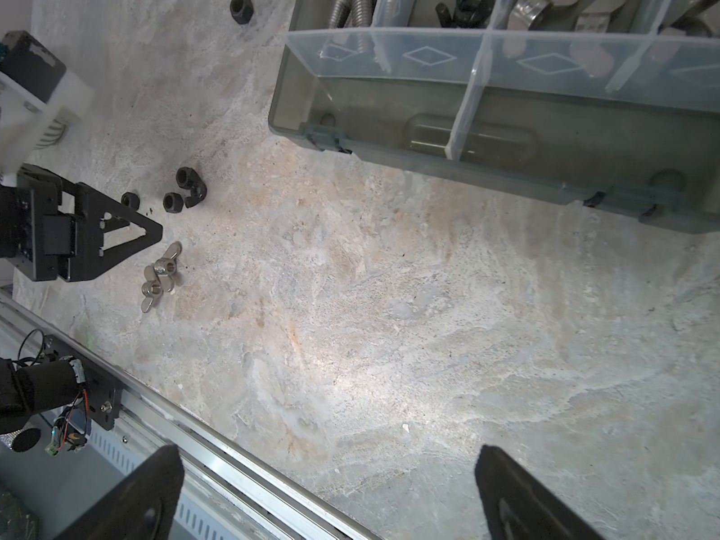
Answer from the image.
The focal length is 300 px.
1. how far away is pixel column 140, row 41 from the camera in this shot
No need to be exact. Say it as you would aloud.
thirty-seven centimetres
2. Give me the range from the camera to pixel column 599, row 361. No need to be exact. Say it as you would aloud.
twenty-two centimetres
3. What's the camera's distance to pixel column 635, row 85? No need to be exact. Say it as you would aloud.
twenty centimetres
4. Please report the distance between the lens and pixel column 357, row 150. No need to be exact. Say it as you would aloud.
twenty-three centimetres
